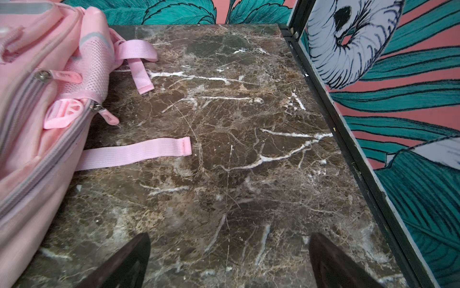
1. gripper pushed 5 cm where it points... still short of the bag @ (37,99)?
yes
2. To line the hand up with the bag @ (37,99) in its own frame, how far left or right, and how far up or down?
left by 0.201 m, then up by 0.055 m
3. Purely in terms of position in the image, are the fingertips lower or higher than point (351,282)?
higher
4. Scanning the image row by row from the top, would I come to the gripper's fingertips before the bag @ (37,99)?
no
